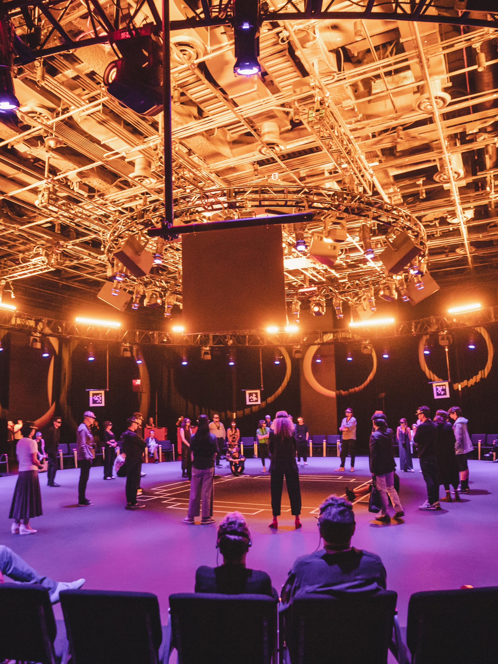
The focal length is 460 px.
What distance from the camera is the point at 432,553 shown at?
16.9 feet

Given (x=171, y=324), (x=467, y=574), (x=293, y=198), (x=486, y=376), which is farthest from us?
(x=171, y=324)

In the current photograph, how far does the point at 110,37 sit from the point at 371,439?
5726 mm

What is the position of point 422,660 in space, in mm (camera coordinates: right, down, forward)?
(806, 1522, 2123)

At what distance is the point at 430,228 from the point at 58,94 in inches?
351

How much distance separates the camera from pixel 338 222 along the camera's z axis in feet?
27.5

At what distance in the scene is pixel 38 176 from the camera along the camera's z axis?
7.85 metres

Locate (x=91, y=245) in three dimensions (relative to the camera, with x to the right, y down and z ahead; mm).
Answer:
(-4213, -2326, 12266)

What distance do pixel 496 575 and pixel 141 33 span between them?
18.8 ft

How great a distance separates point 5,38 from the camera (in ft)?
10.2

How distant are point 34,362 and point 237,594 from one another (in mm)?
14141

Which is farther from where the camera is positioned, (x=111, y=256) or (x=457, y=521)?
(x=111, y=256)

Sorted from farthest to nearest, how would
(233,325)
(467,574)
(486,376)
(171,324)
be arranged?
1. (171,324)
2. (486,376)
3. (467,574)
4. (233,325)

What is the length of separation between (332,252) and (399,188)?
7.49 ft

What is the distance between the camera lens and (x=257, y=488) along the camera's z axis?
34.2ft

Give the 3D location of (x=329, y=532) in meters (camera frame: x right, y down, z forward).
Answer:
(0.44, 1.09, 2.49)

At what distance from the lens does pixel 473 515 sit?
700cm

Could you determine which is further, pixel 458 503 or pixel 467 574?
pixel 458 503

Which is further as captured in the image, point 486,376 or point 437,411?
point 486,376

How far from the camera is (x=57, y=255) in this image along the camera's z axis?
10844 millimetres

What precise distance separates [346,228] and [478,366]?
910 cm

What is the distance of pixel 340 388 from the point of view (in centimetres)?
1792

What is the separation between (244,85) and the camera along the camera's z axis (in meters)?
5.91
